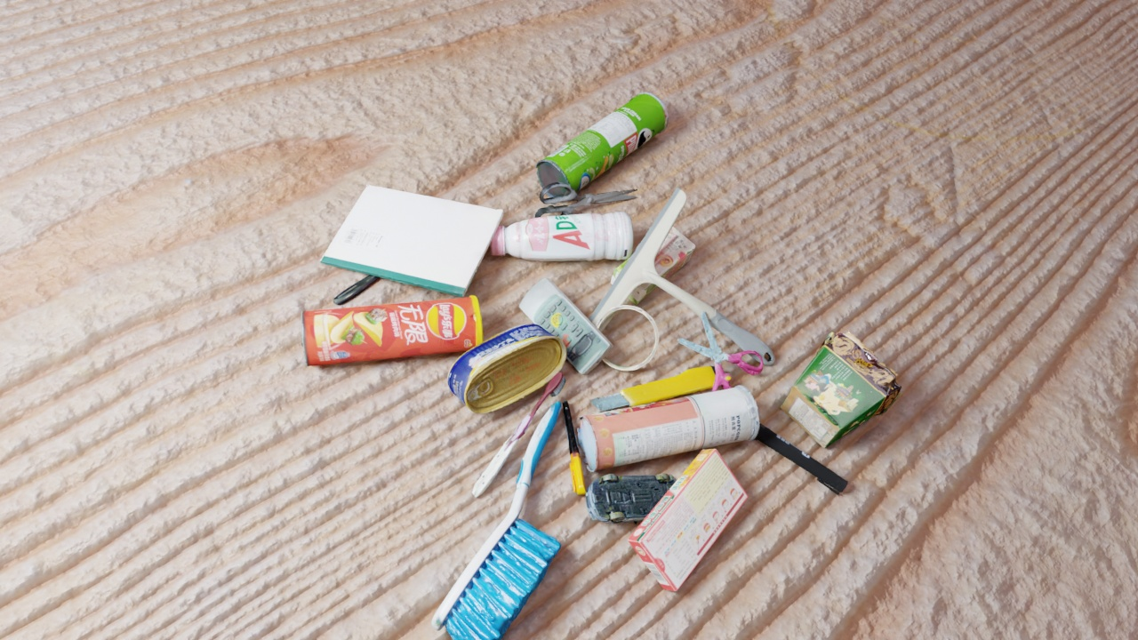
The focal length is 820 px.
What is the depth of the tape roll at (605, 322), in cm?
106.9
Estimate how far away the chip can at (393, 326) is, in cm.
101.1
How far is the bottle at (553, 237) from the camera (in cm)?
113.6
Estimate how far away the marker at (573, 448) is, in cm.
99.6
